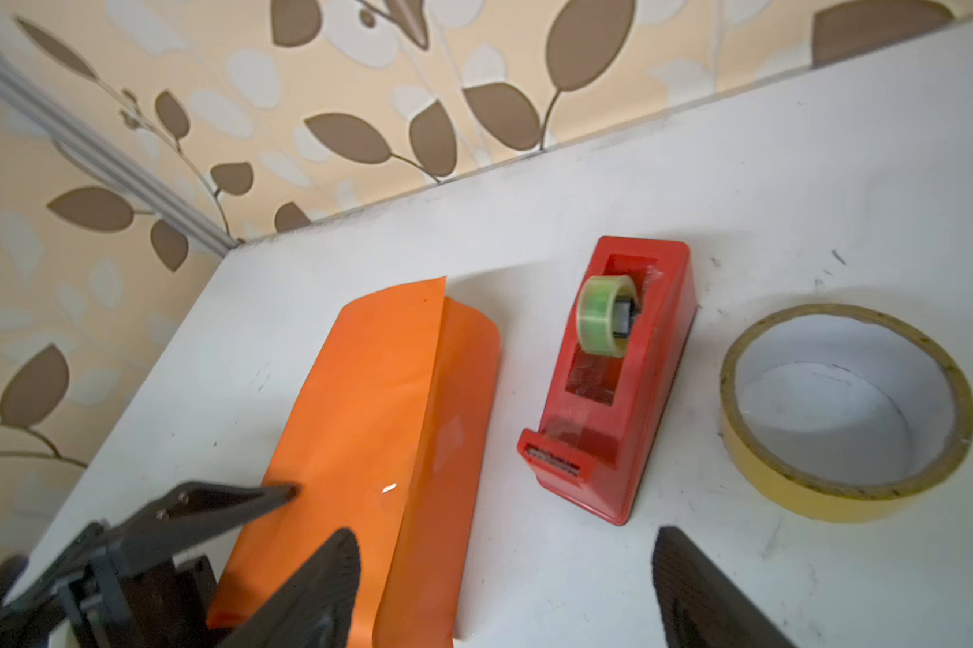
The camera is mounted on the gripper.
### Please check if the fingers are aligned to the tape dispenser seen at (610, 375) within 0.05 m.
No.

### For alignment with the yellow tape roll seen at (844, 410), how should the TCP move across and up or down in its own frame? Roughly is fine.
Right 0.19 m, down 0.04 m.

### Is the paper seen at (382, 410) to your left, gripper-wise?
Yes.

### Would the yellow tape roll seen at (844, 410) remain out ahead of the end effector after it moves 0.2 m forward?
No.

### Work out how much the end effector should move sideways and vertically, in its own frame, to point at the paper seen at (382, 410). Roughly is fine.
Left 0.08 m, down 0.07 m.

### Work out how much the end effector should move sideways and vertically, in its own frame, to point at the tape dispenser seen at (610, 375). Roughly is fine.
Right 0.06 m, down 0.04 m.

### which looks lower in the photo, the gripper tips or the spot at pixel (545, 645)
The spot at pixel (545, 645).

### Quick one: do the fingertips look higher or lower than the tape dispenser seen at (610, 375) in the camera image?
Lower.

